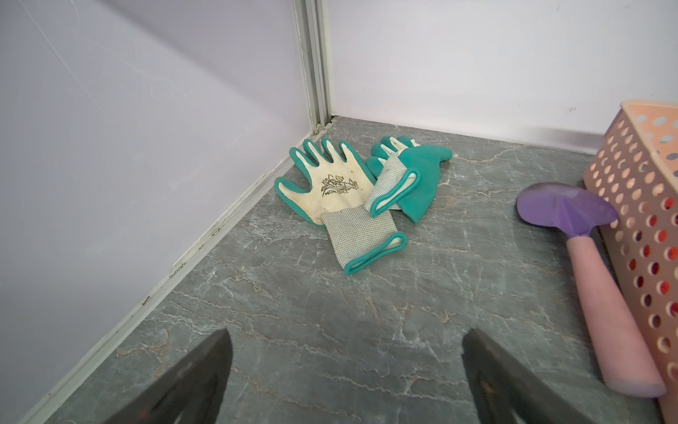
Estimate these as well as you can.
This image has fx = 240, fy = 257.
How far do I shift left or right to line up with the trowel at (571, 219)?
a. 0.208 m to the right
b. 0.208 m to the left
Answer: a.
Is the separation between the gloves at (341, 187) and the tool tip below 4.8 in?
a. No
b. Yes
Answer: a.
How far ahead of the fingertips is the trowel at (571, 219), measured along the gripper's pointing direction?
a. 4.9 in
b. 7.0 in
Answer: a.
